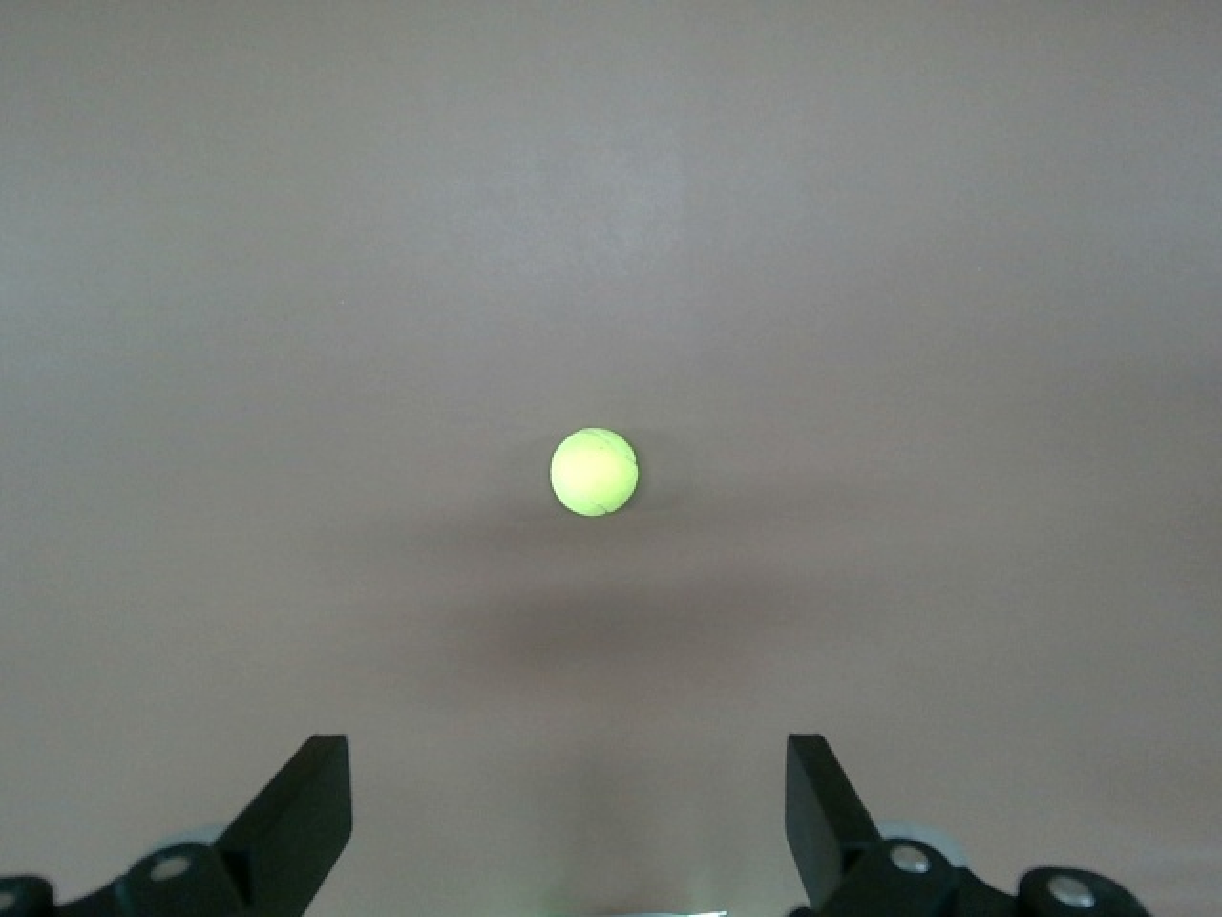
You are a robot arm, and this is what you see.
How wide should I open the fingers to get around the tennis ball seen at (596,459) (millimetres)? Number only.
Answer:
64
